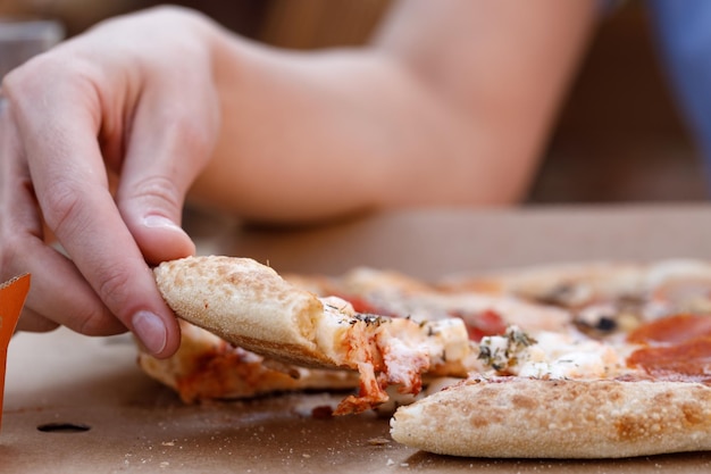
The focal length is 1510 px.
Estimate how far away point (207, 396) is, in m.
0.58
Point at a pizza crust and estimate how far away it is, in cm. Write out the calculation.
Position in the image: (245, 306)
Opposite edges: (157, 267), (336, 363)
Size in the image = sqrt((336 - 157)^2 + (363 - 267)^2) = 203 px
Real size: about 6.5 cm
Depth = focal length * real size / size in the image = 1510 * 6.5 / 203 = 48.3 cm
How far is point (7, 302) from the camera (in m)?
0.49
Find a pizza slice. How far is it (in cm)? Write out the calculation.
Position in the image: (314, 326)
Opposite edges: (157, 279), (466, 372)
Size in the image = sqrt((466 - 157)^2 + (372 - 279)^2) = 323 px
Real size: about 10.5 cm
Depth = focal length * real size / size in the image = 1510 * 10.5 / 323 = 49.1 cm
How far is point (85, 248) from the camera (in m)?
0.51
